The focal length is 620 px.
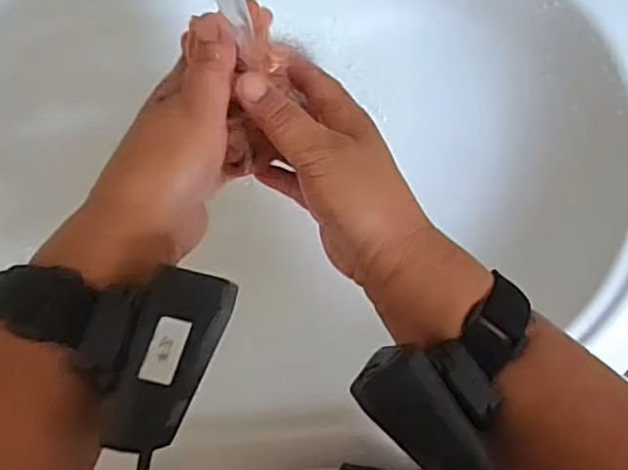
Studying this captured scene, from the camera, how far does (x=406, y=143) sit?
53.8 centimetres

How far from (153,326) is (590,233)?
0.331m

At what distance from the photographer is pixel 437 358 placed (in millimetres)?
277

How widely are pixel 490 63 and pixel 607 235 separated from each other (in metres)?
0.165

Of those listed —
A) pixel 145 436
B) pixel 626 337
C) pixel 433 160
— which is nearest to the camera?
pixel 145 436

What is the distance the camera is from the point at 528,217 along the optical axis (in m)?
0.484

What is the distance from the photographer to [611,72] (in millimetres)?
421

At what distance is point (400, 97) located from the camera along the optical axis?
52.9 centimetres

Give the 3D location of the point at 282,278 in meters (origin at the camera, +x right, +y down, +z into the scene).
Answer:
(-0.021, 0.031, 0.479)

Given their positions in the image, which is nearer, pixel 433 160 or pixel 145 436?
pixel 145 436

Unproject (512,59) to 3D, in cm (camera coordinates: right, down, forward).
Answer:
(16.0, -14.0, 46.6)

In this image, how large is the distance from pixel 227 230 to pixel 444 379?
0.813 ft

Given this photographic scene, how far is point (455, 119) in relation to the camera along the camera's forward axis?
50.8 cm

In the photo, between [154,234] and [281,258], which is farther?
[281,258]

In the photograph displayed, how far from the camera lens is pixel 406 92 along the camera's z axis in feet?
1.723

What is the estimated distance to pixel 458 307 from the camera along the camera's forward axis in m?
0.287

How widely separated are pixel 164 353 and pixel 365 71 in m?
0.354

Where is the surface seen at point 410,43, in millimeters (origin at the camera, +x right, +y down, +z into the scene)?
(83, -166, 510)

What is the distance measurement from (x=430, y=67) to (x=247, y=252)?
21.6 centimetres

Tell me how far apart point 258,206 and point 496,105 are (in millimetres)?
209

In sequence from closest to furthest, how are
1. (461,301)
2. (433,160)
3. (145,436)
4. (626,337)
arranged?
(145,436), (461,301), (626,337), (433,160)

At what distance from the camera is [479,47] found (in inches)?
18.89

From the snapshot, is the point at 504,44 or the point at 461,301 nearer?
the point at 461,301
